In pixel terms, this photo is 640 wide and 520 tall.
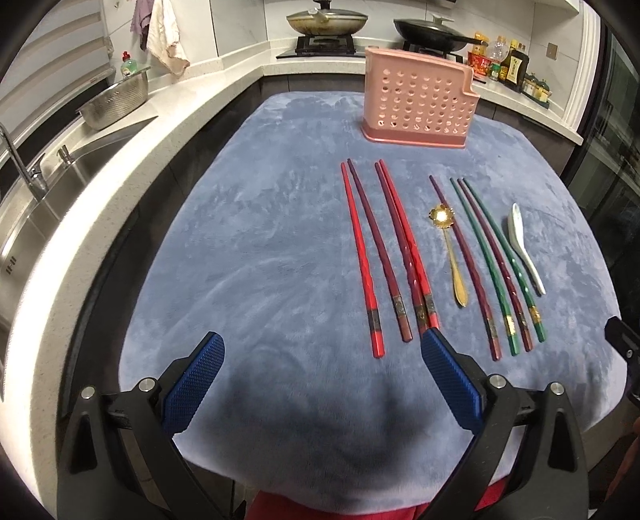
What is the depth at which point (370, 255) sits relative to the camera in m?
0.23

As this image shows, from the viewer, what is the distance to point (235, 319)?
0.20 meters

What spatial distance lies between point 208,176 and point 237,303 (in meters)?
0.21

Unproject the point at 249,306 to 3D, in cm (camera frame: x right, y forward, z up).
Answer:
(-6.1, 20.4, -4.0)

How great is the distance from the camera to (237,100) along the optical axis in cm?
49.1

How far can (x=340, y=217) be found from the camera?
0.26 metres

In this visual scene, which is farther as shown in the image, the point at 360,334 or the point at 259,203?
the point at 259,203

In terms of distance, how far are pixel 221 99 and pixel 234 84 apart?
0.08 metres

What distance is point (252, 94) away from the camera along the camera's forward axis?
58.3 centimetres

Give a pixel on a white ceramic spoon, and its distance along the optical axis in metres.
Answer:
(520,249), 0.218 metres

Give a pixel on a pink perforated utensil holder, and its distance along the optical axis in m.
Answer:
(419, 109), 0.294 m

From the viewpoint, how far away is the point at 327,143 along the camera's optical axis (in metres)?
0.34

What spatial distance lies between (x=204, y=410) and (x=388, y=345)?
0.519ft

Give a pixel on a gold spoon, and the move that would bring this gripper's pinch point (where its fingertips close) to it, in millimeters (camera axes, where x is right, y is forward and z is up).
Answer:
[450,252], offset (134, 98, 42)

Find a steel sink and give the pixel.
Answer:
(48,188)

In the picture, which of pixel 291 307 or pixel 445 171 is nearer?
pixel 291 307

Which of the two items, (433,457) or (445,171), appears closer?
(433,457)

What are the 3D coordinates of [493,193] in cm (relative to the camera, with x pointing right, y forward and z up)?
(25.0, 28.3, 9.7)

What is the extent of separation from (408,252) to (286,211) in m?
0.14

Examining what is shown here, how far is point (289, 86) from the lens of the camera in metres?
0.64

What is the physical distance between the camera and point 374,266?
0.730ft

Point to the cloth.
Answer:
(260, 240)
